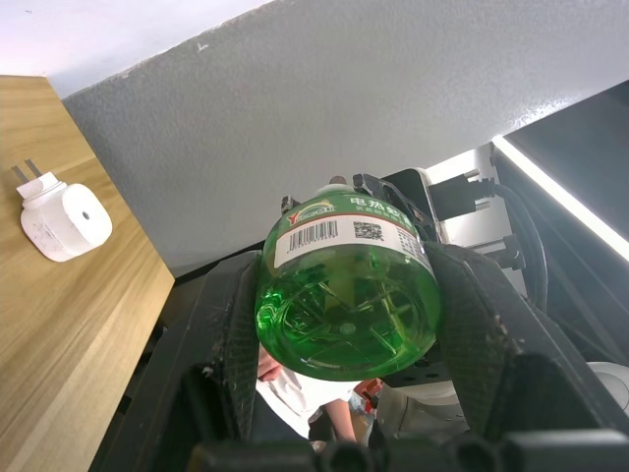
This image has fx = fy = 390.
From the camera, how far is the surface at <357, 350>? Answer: About 9.0cm.
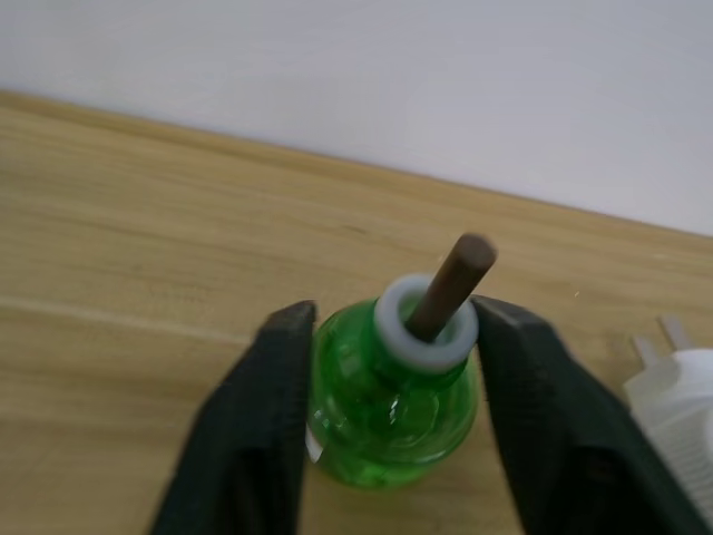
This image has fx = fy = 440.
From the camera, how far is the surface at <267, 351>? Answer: About 7.5cm.
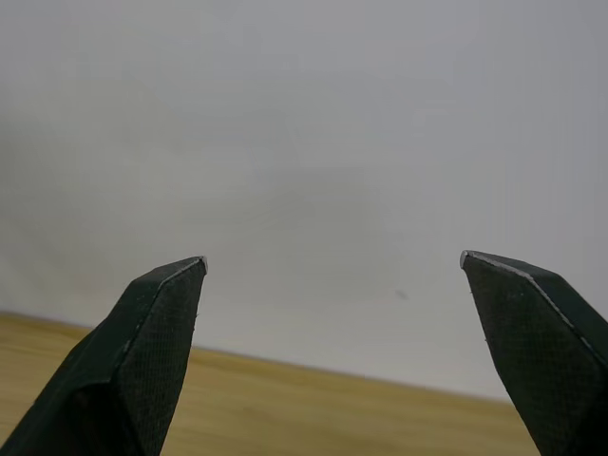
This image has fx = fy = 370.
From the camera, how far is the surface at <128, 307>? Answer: About 6.9cm.
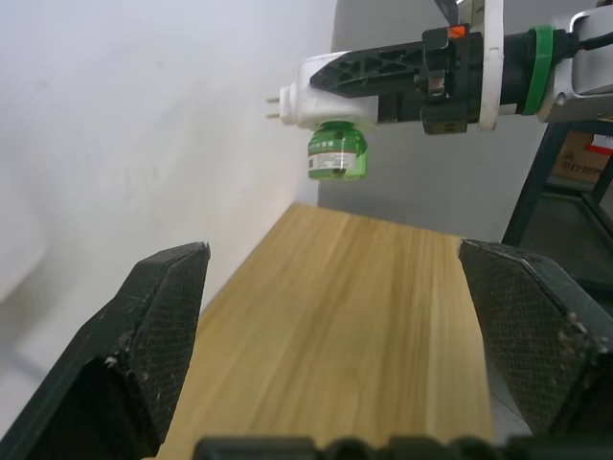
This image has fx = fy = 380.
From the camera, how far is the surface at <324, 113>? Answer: About 23.2cm.
